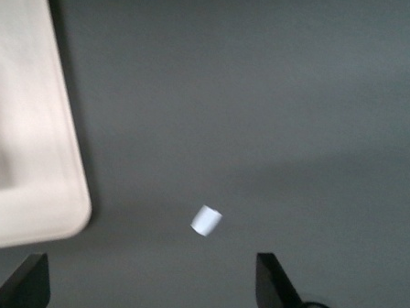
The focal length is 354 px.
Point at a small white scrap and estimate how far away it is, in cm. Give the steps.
Pixel: (205, 219)
Opposite edges: (197, 233), (214, 209)
Size in the image = sqrt((214 - 197)^2 + (233 - 209)^2) = 29 px
Physical size: about 3.1 cm
Depth = focal length * physical size / size in the image = 354 * 3.1 / 29 = 37.8 cm
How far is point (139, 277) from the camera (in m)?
0.378
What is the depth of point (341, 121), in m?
0.352
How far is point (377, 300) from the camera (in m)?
0.394
